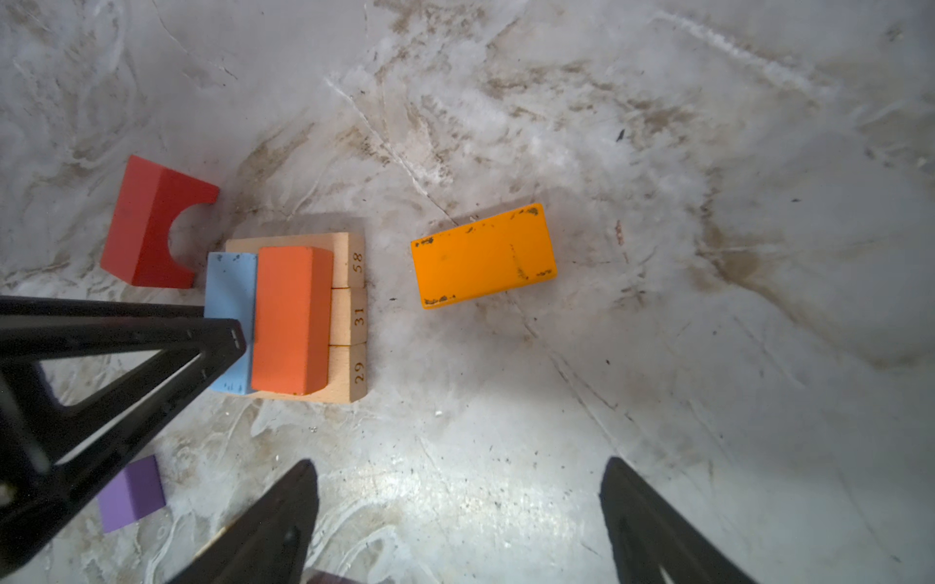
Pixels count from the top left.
To set a block down between the dark orange block at <293, 270> and the yellow-orange block at <491, 256> in the image, which side of the yellow-orange block at <491, 256> should it go on, right or left? Answer: left
Drag the dark orange block at <293, 270> horizontally toward the nearest side edge of the frame. Which of its sides is at the front, right or left? Answer: left
Using column numbers that increase to the right, is the column of the yellow-orange block at <491, 256> the bigger number compared with the red arched block at <160, 191>? Answer: yes
